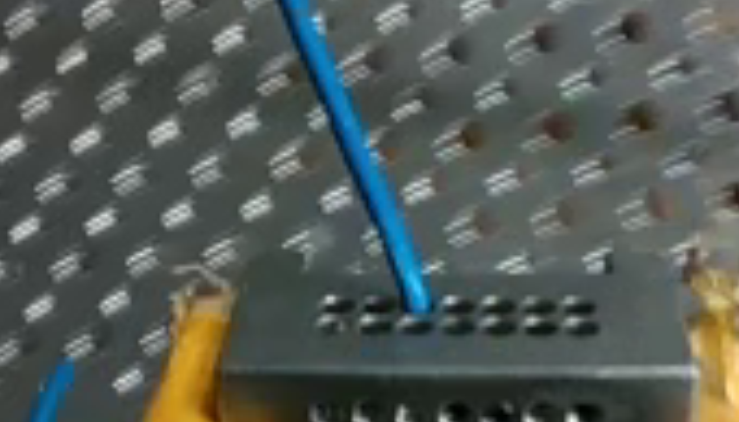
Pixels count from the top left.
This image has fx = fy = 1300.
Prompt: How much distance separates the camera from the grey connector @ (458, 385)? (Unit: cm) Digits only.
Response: 12.1

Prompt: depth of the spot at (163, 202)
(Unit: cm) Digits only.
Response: 31.9

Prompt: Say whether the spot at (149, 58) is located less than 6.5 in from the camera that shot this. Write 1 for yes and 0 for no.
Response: 0

